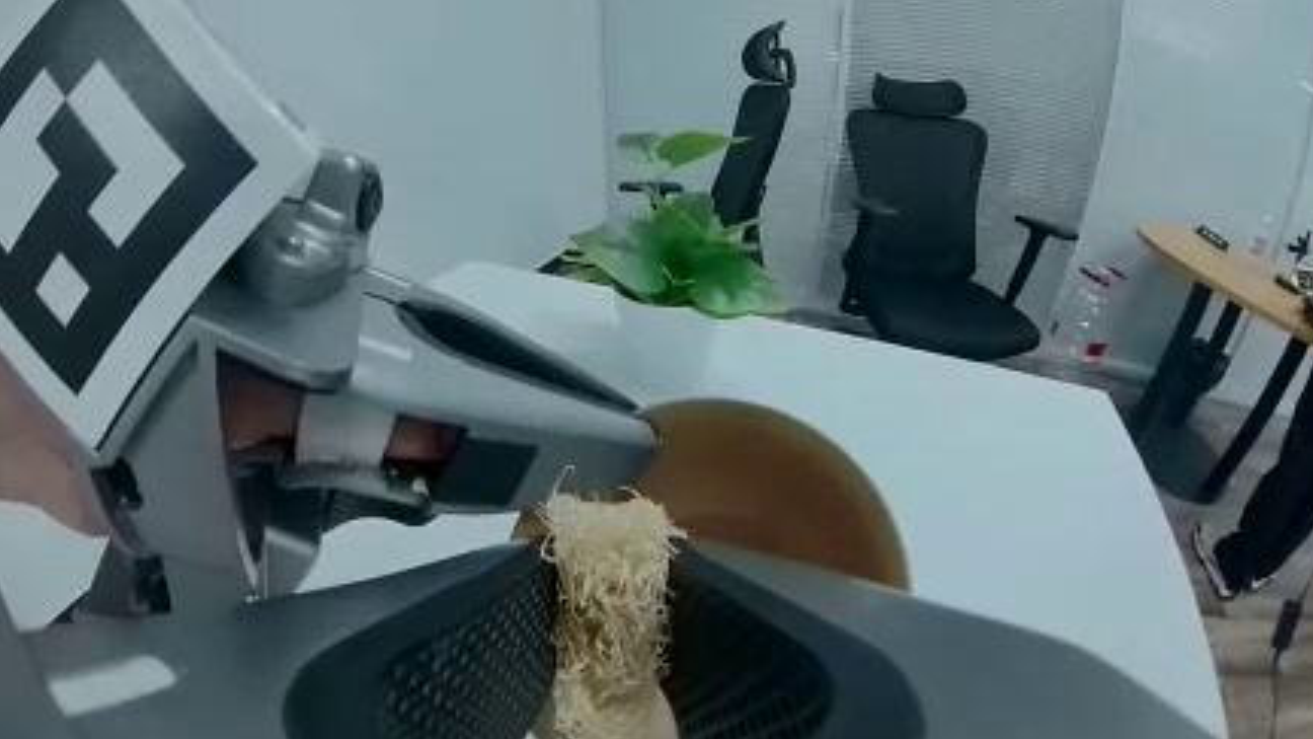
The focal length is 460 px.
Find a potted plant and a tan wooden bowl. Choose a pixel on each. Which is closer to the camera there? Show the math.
Potted plant: pixel (682, 269), depth ≈ 37.3 cm
Tan wooden bowl: pixel (743, 475), depth ≈ 14.6 cm
Comparison: 14.6 < 37.3
Answer: tan wooden bowl
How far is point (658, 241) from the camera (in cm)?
35.9
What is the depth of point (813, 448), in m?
0.130
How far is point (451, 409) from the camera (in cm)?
9.1
